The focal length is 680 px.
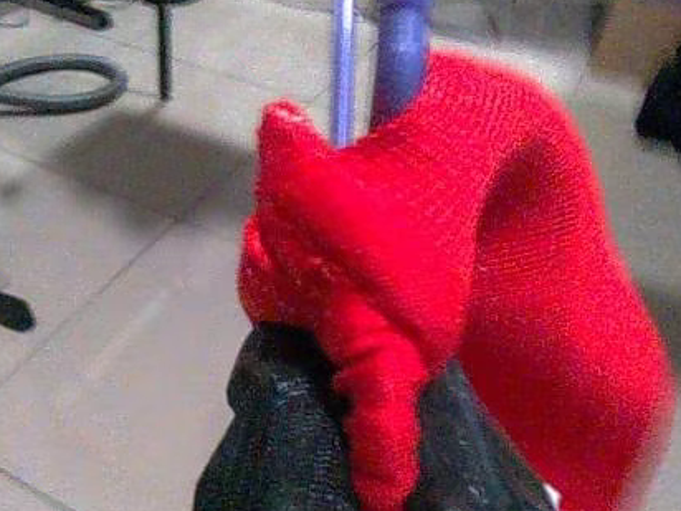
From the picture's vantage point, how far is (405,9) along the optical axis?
9.2 centimetres

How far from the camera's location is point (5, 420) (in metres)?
0.850

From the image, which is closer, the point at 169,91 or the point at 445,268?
the point at 445,268

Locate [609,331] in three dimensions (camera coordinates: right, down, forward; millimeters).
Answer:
(43, 13, 110)

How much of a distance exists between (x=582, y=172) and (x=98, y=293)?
3.343 ft

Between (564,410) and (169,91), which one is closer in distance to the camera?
(564,410)

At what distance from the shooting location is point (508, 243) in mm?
104

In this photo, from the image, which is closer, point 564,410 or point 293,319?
point 293,319

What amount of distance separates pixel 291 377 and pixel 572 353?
0.061 m

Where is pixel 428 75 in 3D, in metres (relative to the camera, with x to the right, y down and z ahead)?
(0.011, -0.023, 0.086)

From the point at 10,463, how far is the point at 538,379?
2.853ft

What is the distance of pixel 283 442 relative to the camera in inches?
2.37

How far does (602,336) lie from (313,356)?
0.199ft

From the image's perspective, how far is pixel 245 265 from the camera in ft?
0.238

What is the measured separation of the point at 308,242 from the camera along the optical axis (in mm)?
67

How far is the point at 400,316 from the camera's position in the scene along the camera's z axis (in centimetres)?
6.4

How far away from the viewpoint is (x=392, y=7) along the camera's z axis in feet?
0.302

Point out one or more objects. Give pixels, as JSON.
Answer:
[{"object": "red garment", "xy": [485, 247]}]
